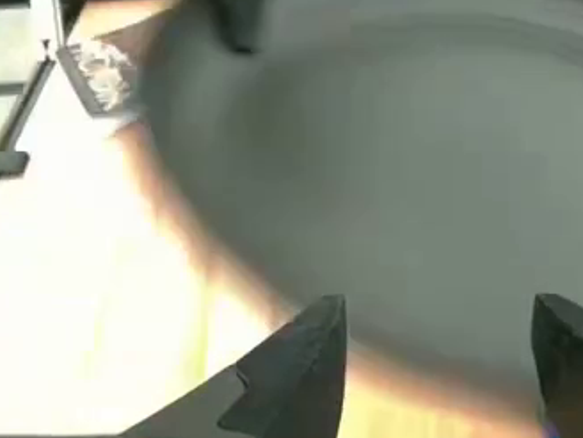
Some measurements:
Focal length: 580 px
Of the spot at (143, 234) and the spot at (438, 433), the one with the larger depth is the spot at (143, 234).
The estimated depth of the spot at (557, 310) from the camera is 90 mm.
Between the spot at (80, 187) and the spot at (18, 381), the object deeper in the scene is the spot at (80, 187).
